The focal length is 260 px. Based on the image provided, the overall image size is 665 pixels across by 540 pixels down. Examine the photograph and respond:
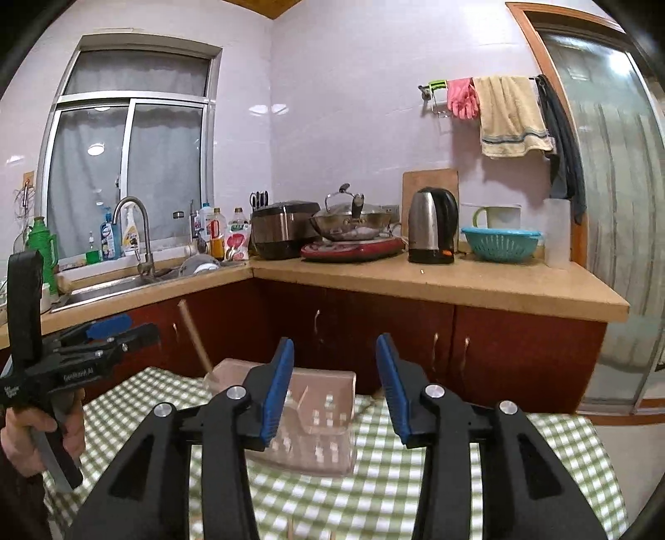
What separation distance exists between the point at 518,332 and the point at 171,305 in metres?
0.929

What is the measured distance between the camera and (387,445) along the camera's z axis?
320 millimetres

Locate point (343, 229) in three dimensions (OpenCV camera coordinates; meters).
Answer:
(0.033, -0.178, 0.867)

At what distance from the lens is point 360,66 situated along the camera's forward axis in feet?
3.335

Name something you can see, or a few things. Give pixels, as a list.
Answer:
- wooden handle (195, 335)
- caddy (315, 419)

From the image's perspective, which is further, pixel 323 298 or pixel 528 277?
pixel 323 298

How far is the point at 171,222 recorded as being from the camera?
4.151ft

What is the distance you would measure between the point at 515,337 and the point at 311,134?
4.673ft

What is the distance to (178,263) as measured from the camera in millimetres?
1143

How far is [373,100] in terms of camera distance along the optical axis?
3.416 feet

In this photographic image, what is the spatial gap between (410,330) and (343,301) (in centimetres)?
19.8

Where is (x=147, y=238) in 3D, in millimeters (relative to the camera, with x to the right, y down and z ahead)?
(-864, -196, 937)

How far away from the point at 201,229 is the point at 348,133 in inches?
35.69

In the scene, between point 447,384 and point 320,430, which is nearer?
point 320,430

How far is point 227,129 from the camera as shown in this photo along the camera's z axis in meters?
1.290

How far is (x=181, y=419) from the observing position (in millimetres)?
62

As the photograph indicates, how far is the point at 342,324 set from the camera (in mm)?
705

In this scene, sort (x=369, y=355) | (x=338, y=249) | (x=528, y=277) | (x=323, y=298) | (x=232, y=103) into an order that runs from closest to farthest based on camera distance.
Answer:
(x=528, y=277) < (x=369, y=355) < (x=323, y=298) < (x=338, y=249) < (x=232, y=103)
